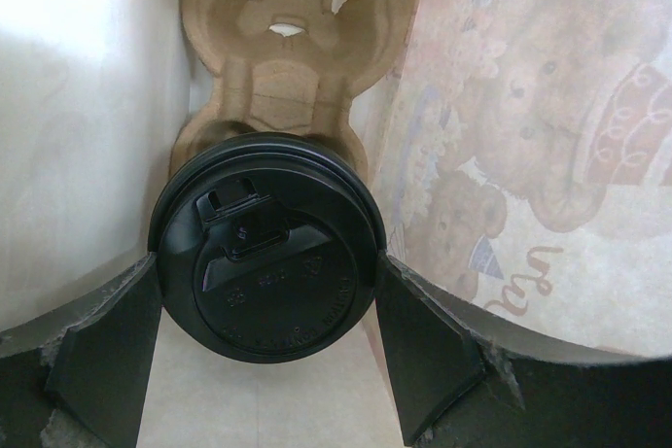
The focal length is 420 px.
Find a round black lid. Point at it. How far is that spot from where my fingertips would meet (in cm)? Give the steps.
Where the fingertips would meet: at (269, 263), depth ≈ 15.0 cm
Round black lid: at (265, 239), depth ≈ 14.0 cm
Forward = object depth - fingertip depth = 14.0 - 15.0 = -1.0 cm
Right of the fingertips ≈ -0.1 cm
Down from the fingertips ≈ -0.9 cm
Straight-line distance = √(forward² + right² + down²) = √((-1.0)² + (-0.1)² + (-0.9)²) = 1.3 cm
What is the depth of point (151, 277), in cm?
12.8
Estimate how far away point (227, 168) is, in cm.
13.5
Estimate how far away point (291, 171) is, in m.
0.13
